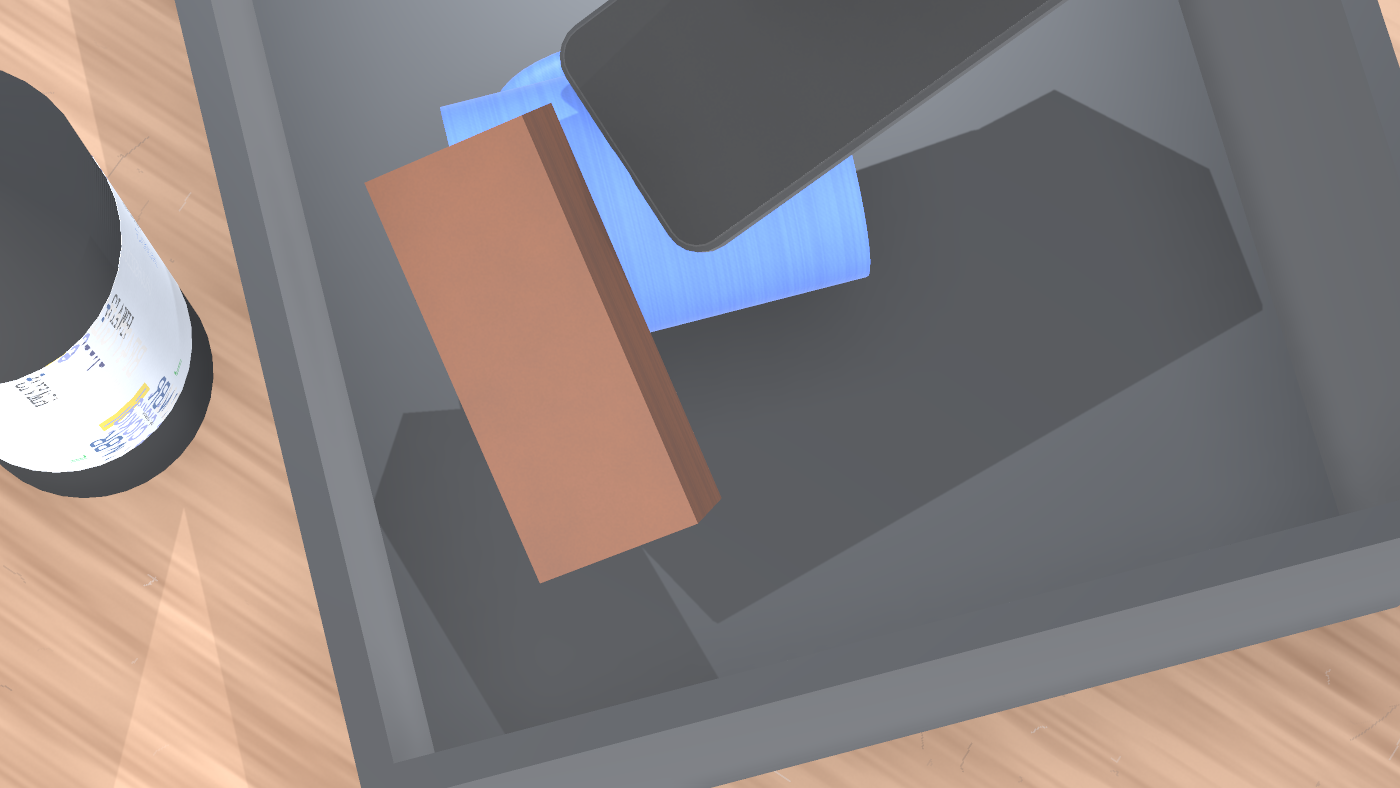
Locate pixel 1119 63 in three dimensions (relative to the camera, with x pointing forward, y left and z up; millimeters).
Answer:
(973, -131, 103)

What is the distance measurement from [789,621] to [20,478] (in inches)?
9.32

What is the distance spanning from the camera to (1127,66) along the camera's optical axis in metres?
0.972

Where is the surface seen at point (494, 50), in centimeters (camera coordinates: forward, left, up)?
(97.5, 6.4, 10.8)

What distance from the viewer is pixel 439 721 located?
92.8cm

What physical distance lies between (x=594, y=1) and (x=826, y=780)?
0.835 ft

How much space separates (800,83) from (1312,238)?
0.511 ft

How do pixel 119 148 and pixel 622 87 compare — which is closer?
pixel 622 87

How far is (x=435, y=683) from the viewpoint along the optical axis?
931 mm

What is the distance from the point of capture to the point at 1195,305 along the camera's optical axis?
3.133ft

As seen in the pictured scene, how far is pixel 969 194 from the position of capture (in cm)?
96.3

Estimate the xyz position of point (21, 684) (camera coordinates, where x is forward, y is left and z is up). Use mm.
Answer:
(935, 204, -87)

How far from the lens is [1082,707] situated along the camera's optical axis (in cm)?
93.1

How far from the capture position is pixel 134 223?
2.771 feet

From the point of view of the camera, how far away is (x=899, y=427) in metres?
0.947

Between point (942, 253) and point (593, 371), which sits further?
point (942, 253)

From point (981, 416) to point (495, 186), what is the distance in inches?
7.42

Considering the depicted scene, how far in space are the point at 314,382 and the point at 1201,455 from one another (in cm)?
28.3

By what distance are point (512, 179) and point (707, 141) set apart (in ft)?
0.205

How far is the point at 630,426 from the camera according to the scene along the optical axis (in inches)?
33.28

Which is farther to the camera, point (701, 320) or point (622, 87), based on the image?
point (701, 320)
